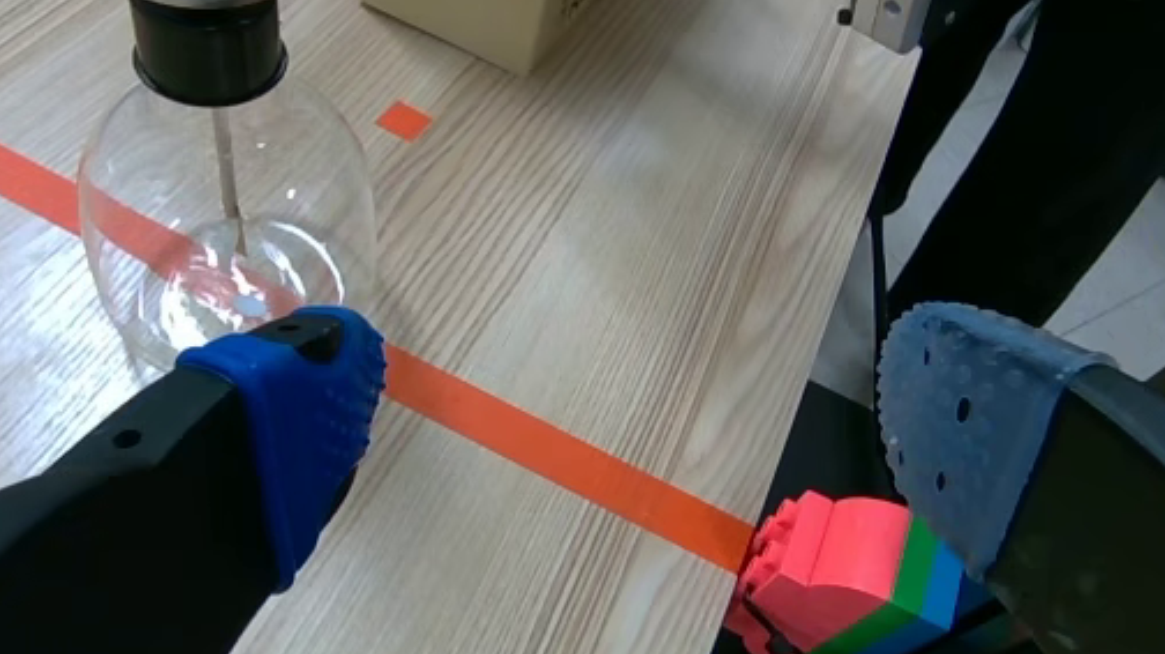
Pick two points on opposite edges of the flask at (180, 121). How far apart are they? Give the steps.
Real size ≈ 6.9 cm
Opposite edges: (86, 148), (311, 86)
Size in the image = √((311 − 86)² + (148 − 86)²) = 233 px
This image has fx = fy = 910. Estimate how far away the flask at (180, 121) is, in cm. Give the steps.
Depth = focal length × real size / size in the image = 910 × 6.9 / 233 = 26.9 cm
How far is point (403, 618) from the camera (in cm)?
28.6
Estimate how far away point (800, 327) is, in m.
0.380
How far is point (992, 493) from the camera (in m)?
0.102
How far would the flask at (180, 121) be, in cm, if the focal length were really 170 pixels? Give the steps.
Depth = focal length × real size / size in the image = 170 × 6.9 / 233 = 5.0 cm
